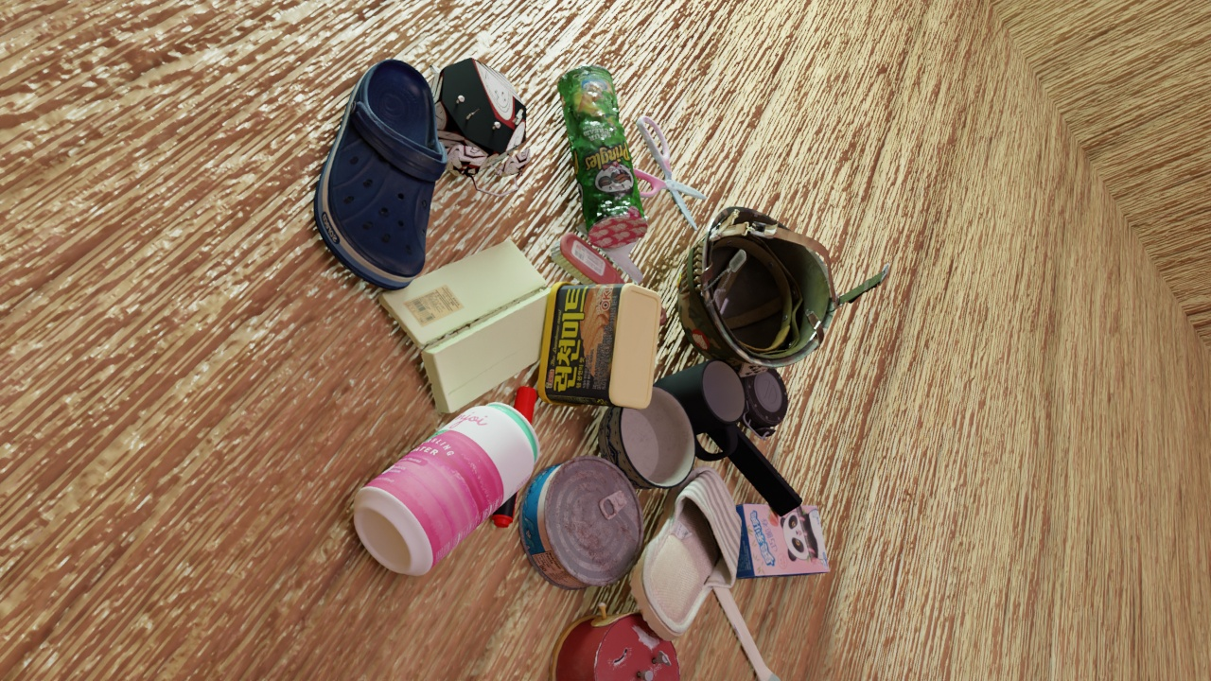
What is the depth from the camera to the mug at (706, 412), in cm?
102.0
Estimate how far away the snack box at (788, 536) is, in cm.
108.8
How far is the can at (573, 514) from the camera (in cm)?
88.2
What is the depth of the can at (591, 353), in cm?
90.6
